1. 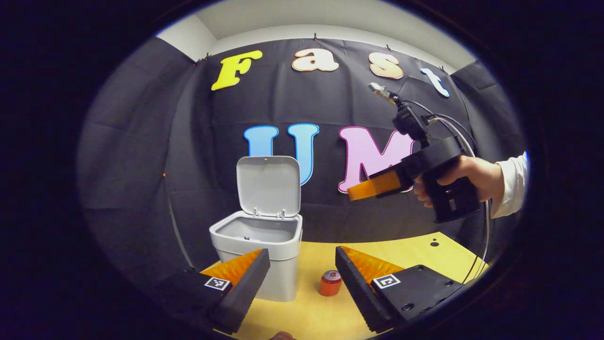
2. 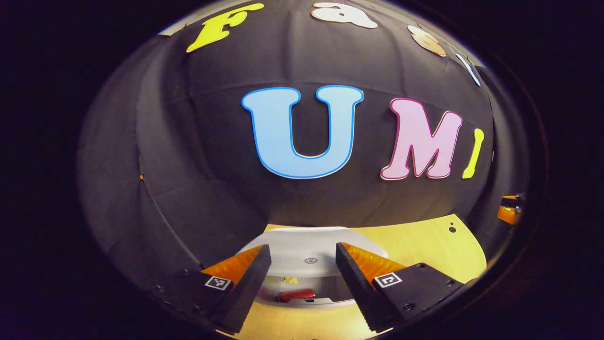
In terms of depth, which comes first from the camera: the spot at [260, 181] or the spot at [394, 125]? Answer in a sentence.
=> The spot at [394, 125] is nearer the lens.
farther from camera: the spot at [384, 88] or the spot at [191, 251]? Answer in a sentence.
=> The spot at [191, 251] lies farther out.
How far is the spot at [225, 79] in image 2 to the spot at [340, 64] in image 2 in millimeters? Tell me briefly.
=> approx 344 mm
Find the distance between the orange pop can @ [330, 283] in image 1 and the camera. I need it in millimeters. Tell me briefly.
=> Approximately 309 mm.
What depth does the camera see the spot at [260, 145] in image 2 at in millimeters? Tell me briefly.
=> Roughly 442 mm from the viewpoint.
